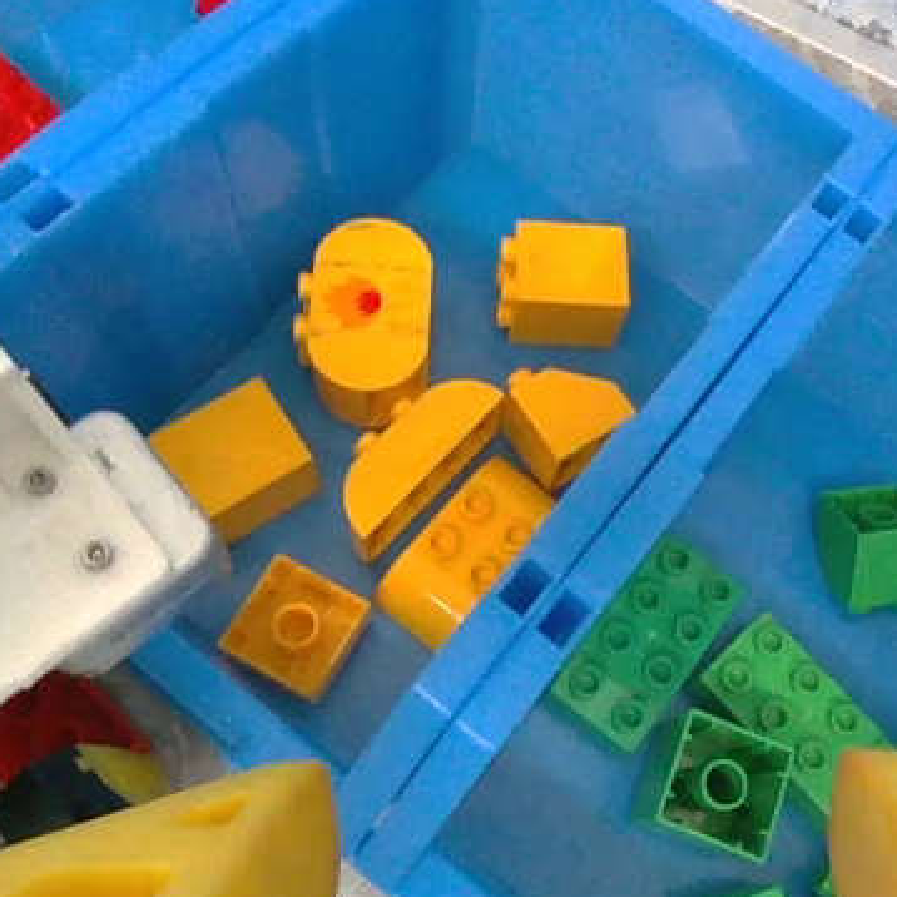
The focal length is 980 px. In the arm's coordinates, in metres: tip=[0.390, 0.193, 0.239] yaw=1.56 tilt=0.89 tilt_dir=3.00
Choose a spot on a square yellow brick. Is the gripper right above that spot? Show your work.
Square yellow brick: pixel (234, 452)
Where the gripper would land: (477, 865)
Error right in the picture ≈ -0.075 m
Error up in the picture ≈ 0.114 m
Picture right, in the arm's axes = (cos(yaw), sin(yaw)) = (cos(1.56), sin(1.56)) = (0.011, 1.000)
Picture up, in the arm's axes = (-sin(yaw), cos(yaw)) = (-1.000, 0.011)
Move = error right * picture right + error up * picture up = -0.075 * (0.011, 1.000) + 0.114 * (-1.000, 0.011) = (-0.115, -0.074) m
Goal = tip + move = (0.390, 0.193) + (-0.115, -0.074) = (0.275, 0.119) m
Distance to move = sqrt((-0.115)^2 + (-0.074)^2) = 0.137 m
Lined up (within 0.02 m)? 0.137 >= 0.02, so no
